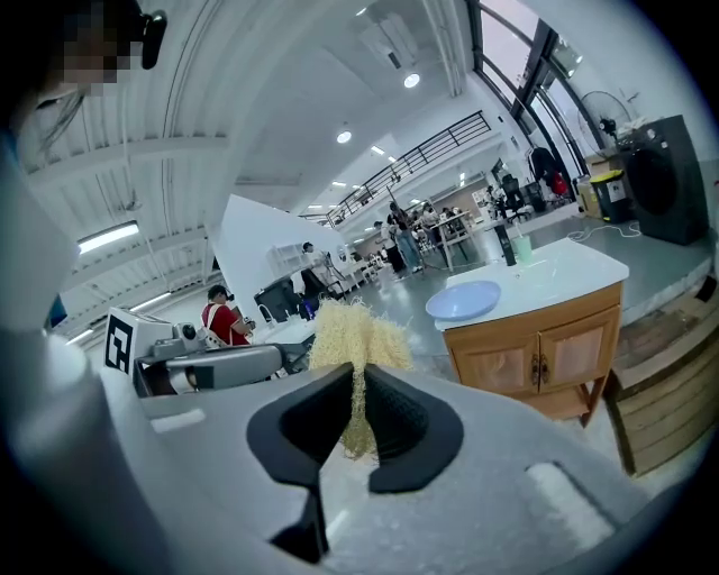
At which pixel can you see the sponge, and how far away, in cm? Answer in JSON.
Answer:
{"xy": [353, 350], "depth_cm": 10.6}

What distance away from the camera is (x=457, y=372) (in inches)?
19.92

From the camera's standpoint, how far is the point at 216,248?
2.251m

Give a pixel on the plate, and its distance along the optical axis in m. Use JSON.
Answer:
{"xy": [463, 300], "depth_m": 0.529}

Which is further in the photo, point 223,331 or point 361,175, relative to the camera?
point 361,175

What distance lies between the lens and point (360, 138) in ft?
13.971

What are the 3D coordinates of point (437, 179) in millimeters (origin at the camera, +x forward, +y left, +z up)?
(4764, -2570, 3376)

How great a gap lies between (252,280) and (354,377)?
320.9 cm

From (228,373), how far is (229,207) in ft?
12.702

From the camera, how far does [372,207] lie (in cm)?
576.8

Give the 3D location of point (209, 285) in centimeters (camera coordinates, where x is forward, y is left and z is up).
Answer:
(402.7, 434.3, -9.7)

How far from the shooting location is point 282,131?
313.0cm

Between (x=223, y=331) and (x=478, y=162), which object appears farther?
(x=478, y=162)

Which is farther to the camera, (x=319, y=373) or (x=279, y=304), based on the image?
(x=279, y=304)

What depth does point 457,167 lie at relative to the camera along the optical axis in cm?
431.9

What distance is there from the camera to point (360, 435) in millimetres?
94

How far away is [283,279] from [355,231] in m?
4.274

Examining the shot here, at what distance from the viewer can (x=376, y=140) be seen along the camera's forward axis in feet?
14.726

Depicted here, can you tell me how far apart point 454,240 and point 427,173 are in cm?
405.8
